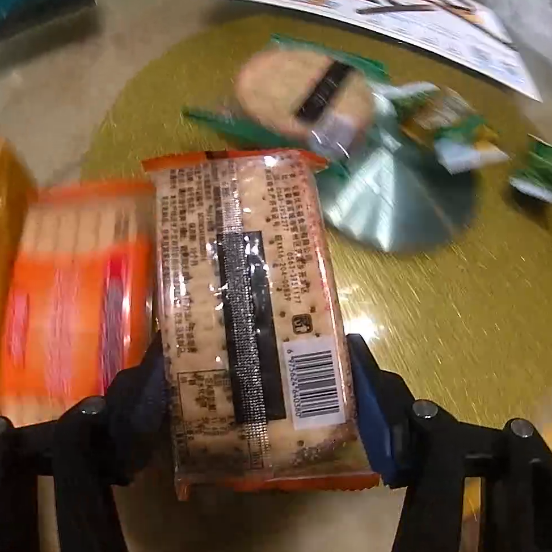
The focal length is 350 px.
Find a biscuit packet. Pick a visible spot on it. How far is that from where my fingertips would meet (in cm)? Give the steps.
Where the fingertips would meet: at (257, 345), depth ≈ 13.1 cm
Biscuit packet: at (262, 404), depth ≈ 8.8 cm
Ahead = object depth − fingertip depth = 8.8 − 13.1 = -4.3 cm
Right of the fingertips ≈ 0.2 cm
Down from the fingertips ≈ 0.6 cm
Straight-line distance = √(ahead² + right² + down²) = √((-4.3)² + 0.2² + 0.6²) = 4.3 cm
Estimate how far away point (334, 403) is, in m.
0.09
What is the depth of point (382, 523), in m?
0.12
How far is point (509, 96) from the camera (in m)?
0.21
